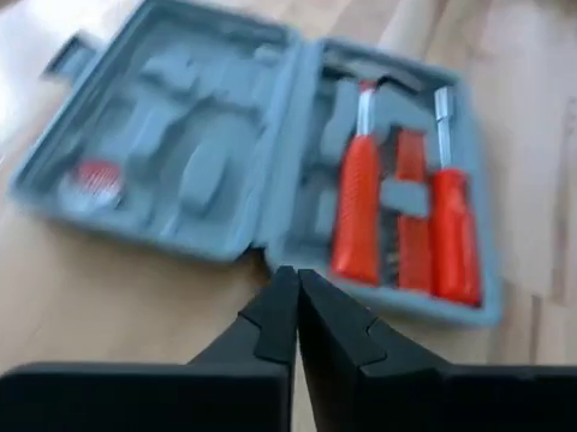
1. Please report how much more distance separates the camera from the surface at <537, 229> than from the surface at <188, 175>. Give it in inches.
2 inches
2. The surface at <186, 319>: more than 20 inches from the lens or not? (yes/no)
no
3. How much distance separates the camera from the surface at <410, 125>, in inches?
11 inches
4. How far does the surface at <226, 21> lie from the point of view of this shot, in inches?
12 inches
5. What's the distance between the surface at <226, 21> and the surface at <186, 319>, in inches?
9 inches
